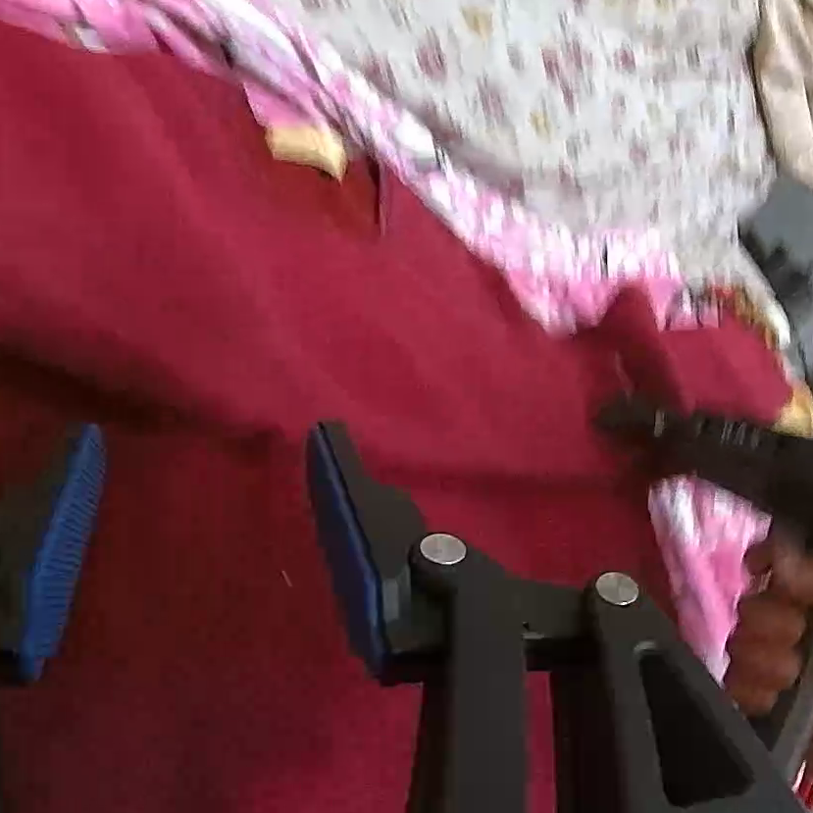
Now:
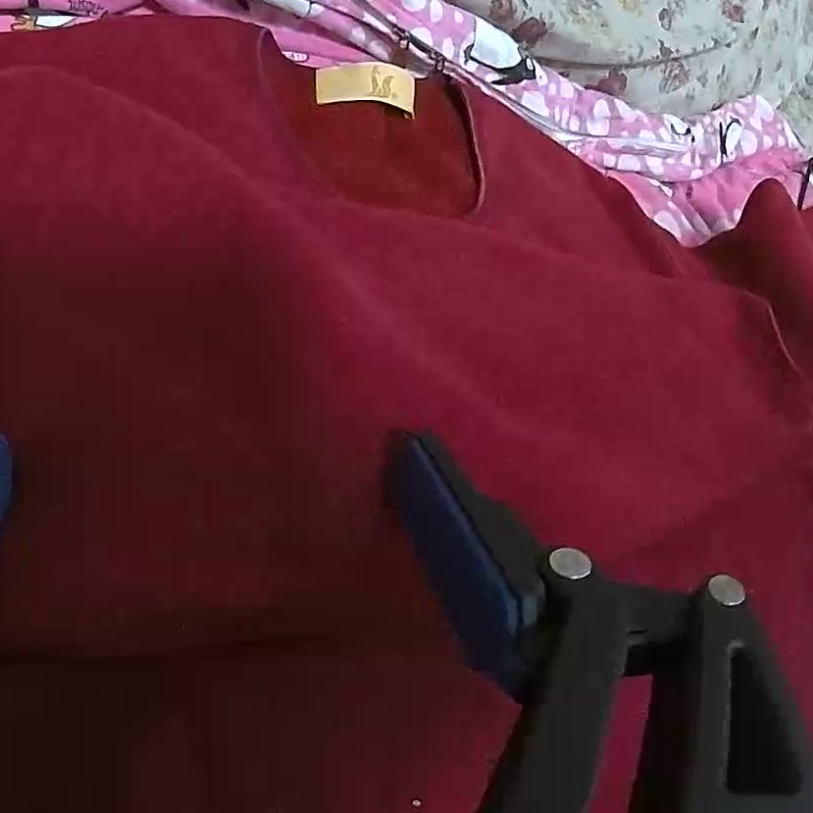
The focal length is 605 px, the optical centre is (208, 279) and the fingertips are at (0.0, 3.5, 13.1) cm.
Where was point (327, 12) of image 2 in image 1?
[291, 85]
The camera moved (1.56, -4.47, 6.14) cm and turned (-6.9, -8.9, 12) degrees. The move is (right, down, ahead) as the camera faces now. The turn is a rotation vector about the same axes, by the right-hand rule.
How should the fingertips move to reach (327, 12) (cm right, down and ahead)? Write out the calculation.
Match in image 1: (291, 85)
Lens distortion: too large to triangulate
Depth by eye ≈ 23.1 cm
Right of the camera ≈ 5.0 cm
Down from the camera ≈ -11.1 cm
From the fingertips = (right, down, depth) − fingertips = (5.0, -11.1, 23.1) − (0.0, 3.5, 13.1) = (5.0, -14.6, 10.0) cm
Is that point where the fingertips would close? no
